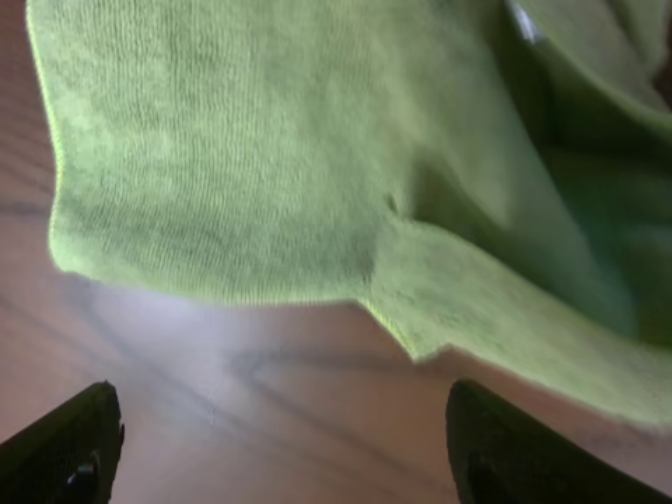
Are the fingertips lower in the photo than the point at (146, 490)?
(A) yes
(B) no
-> (B)
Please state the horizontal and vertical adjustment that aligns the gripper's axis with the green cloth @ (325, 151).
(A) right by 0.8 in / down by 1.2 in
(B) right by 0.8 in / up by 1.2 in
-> (B)
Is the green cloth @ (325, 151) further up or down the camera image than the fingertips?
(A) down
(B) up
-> (B)
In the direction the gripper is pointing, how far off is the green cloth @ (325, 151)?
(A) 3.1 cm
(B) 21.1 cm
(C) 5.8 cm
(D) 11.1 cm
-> (D)
